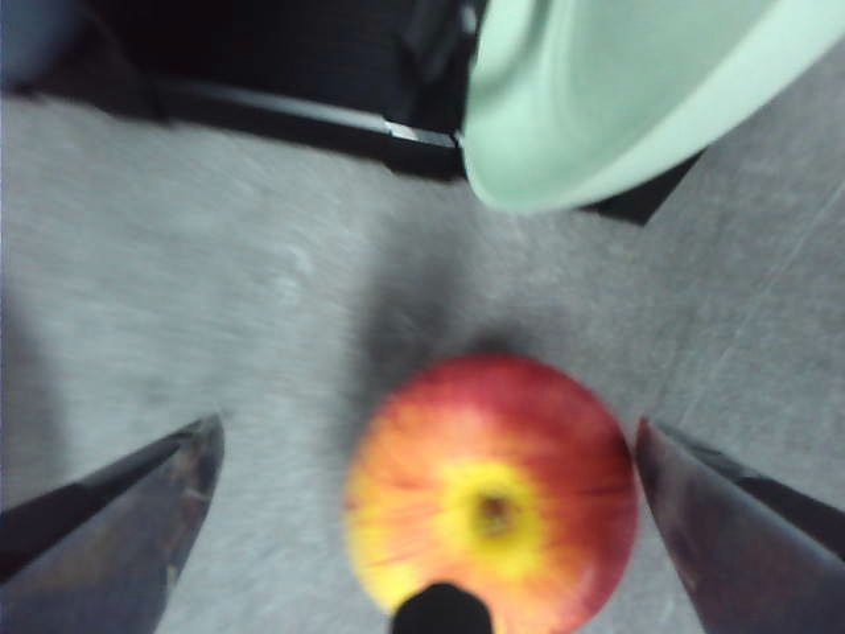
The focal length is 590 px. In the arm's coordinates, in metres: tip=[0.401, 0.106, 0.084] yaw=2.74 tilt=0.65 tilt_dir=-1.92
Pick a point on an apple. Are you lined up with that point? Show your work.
Apple: pixel (491, 495)
Spot straight below the gripper: (432, 430)
Gap right in the picture ≈ 0.013 m
Gap up in the picture ≈ -0.014 m
Picture right, in the arm's axes = (cos(yaw), sin(yaw)) = (cos(2.74), sin(2.74)) = (-0.920, 0.391)
Picture up, in the arm's axes = (-sin(yaw), cos(yaw)) = (-0.391, -0.920)
Move = gap right × picture right + gap up × picture up = 0.013 × (-0.920, 0.391) + (-0.014) × (-0.391, -0.920) = (-0.006, 0.018) m
Target = tip + move = (0.401, 0.106) + (-0.006, 0.018) = (0.395, 0.124) m
Distance to move = √((-0.006)² + 0.018²) = 0.019 m
Lined up (within 0.02 m)? 0.019 < 0.02, so yes
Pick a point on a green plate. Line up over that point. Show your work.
Green plate: pixel (621, 91)
Spot straight below the gripper: (432, 430)
Gap right in the picture ≈ 0.042 m
Gap up in the picture ≈ 0.075 m
Picture right, in the arm's axes = (cos(yaw), sin(yaw)) = (cos(2.74), sin(2.74)) = (-0.920, 0.391)
Picture up, in the arm's axes = (-sin(yaw), cos(yaw)) = (-0.391, -0.920)
Move = gap right × picture right + gap up × picture up = 0.042 × (-0.920, 0.391) + 0.075 × (-0.391, -0.920) = (-0.068, -0.053) m
Target = tip + move = (0.401, 0.106) + (-0.068, -0.053) = (0.333, 0.053) m
Distance to move = √((-0.068)² + (-0.053)²) = 0.086 m
Lined up to begin with (within 0.02 m)? 0.086 ≥ 0.02, so no
